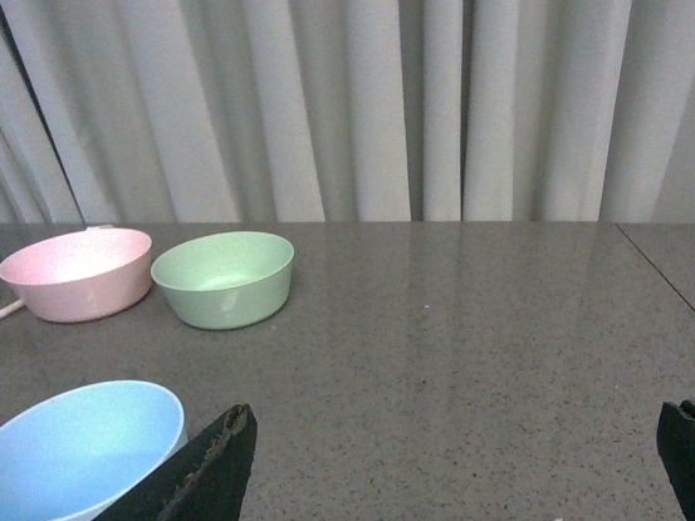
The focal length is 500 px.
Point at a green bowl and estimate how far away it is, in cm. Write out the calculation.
Position in the image: (221, 293)
Edges: (160, 287), (289, 274)
Apparent span = √((289 - 160)² + (287 - 274)²) = 130 px
Actual span ≈ 10.0 cm
Depth = focal length × actual span / apparent span = 500 × 10.0 / 130 = 38.5 cm
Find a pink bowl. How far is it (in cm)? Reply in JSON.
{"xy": [43, 270], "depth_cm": 45.8}
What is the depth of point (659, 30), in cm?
52.2
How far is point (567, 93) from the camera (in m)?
0.561
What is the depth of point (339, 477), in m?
0.280
